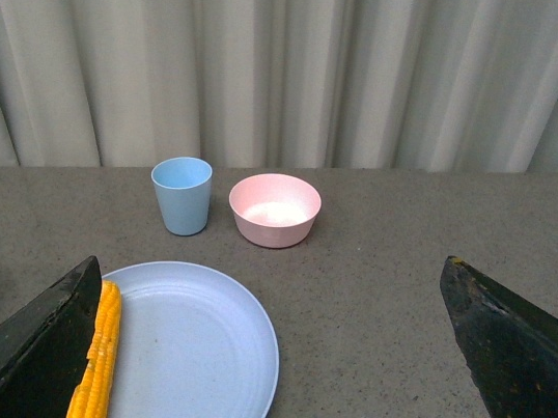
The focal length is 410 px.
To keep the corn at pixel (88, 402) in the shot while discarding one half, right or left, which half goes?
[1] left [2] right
2

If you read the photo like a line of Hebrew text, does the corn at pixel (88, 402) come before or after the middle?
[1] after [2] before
1

